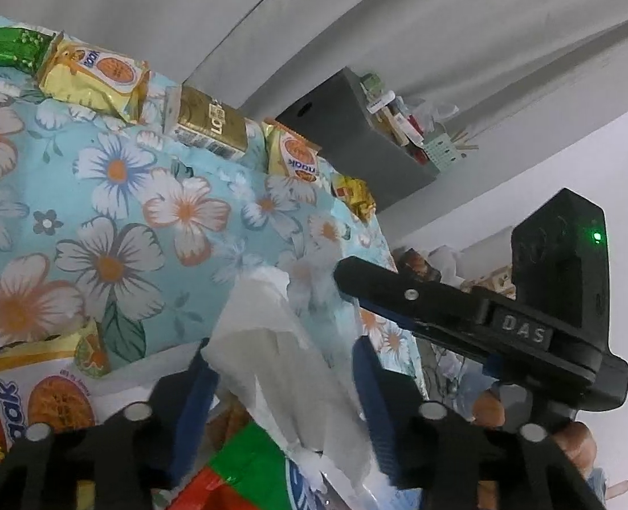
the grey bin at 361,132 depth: 1.025 m
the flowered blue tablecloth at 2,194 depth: 0.130 m
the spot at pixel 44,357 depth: 0.113 m
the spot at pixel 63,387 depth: 0.117 m
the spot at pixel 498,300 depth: 0.120 m
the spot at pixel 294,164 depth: 0.361 m
